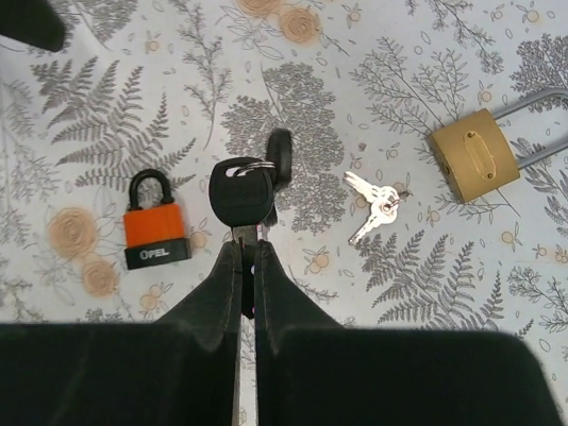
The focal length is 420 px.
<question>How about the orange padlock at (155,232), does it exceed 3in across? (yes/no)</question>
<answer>No</answer>
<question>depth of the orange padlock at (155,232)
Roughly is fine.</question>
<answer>0.30m</answer>
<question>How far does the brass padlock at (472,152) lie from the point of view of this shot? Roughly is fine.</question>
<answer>0.30m</answer>
